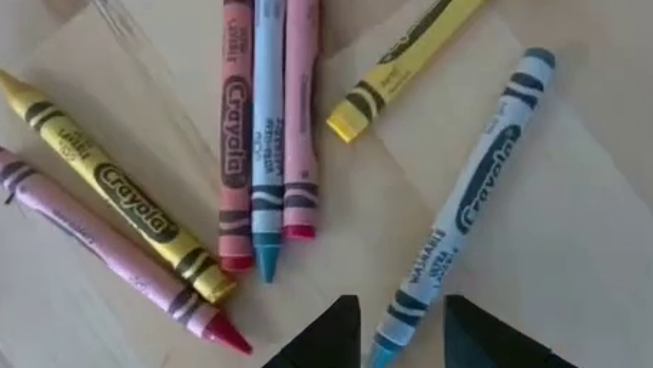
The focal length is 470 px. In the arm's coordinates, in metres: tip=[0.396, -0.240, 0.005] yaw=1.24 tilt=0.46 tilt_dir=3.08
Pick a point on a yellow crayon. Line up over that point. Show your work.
Yellow crayon: at (103, 185)
Going straight down, the gripper lands at: (407, 317)
Offset right in the picture ≈ -0.081 m
Offset up in the picture ≈ 0.036 m
Picture right, in the arm's axes = (cos(yaw), sin(yaw)) = (cos(1.24), sin(1.24)) = (0.325, 0.946)
Picture up, in the arm's axes = (-sin(yaw), cos(yaw)) = (-0.946, 0.325)
Move = offset right · picture right + offset up · picture up = -0.081 · (0.325, 0.946) + 0.036 · (-0.946, 0.325) = (-0.060, -0.065) m
Goal = tip + move = (0.396, -0.240) + (-0.060, -0.065) = (0.336, -0.305) m
Length of the move = √((-0.060)² + (-0.065)²) = 0.088 m
Lined up before moving (within 0.02 m)? 0.088 ≥ 0.02, so no
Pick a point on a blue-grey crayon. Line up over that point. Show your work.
Blue-grey crayon: at (466, 212)
Going straight down, the gripper lands at: (407, 317)
Offset right in the picture ≈ 0.014 m
Offset up in the picture ≈ 0.026 m
Picture right, in the arm's axes = (cos(yaw), sin(yaw)) = (cos(1.24), sin(1.24)) = (0.325, 0.946)
Picture up, in the arm's axes = (-sin(yaw), cos(yaw)) = (-0.946, 0.325)
Move = offset right · picture right + offset up · picture up = 0.014 · (0.325, 0.946) + 0.026 · (-0.946, 0.325) = (-0.020, 0.022) m
Goal = tip + move = (0.396, -0.240) + (-0.020, 0.022) = (0.376, -0.218) m
Length of the move = √((-0.020)² + 0.022²) = 0.030 m
Lined up before moving (within 0.02 m)? 0.030 ≥ 0.02, so no
